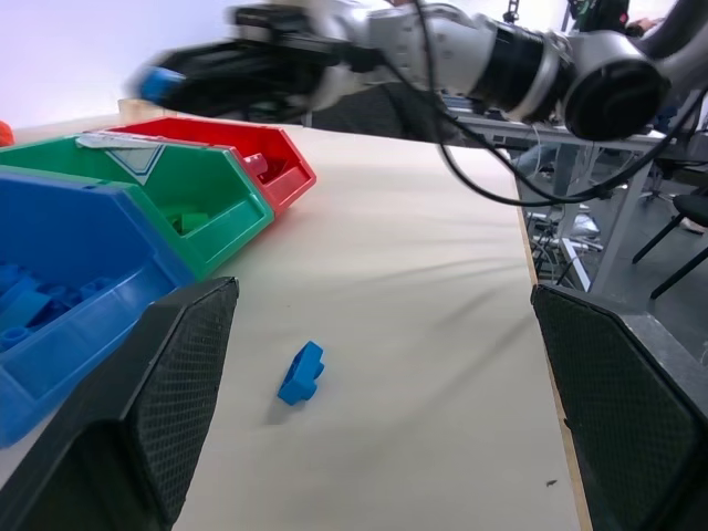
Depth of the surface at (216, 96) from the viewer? 26 centimeters
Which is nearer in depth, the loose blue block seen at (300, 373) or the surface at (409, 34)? the loose blue block seen at (300, 373)
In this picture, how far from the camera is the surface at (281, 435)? 20 centimeters
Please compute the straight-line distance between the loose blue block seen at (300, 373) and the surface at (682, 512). 17 centimeters
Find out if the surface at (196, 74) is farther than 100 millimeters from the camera yep
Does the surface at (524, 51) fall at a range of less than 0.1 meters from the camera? nope
